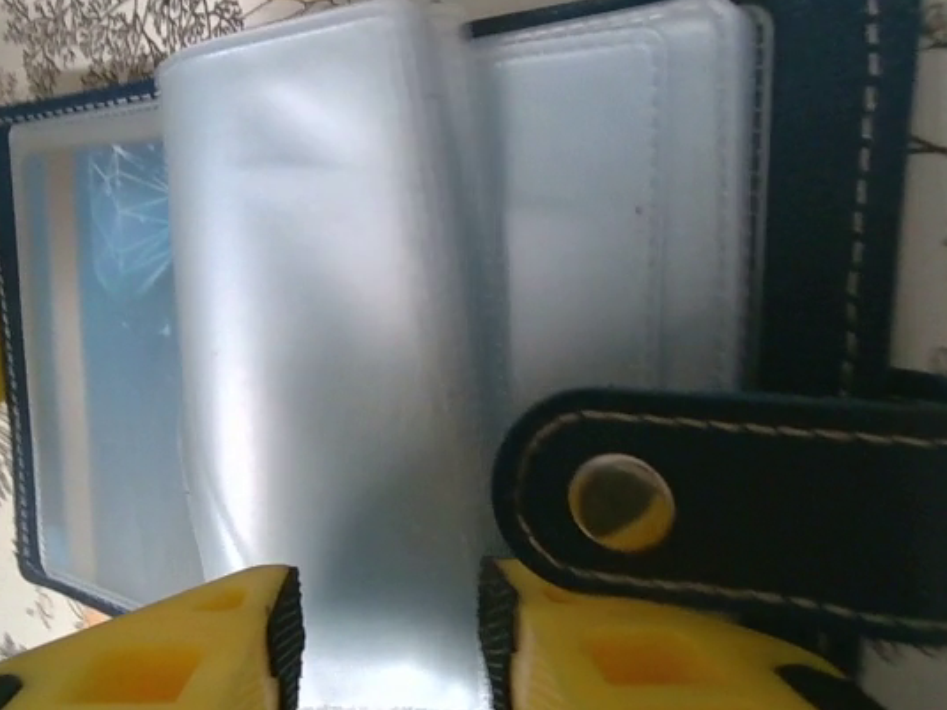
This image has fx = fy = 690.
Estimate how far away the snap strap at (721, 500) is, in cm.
6.5
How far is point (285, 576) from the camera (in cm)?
8.4
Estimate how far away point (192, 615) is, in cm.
7.4
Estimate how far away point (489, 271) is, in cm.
9.0
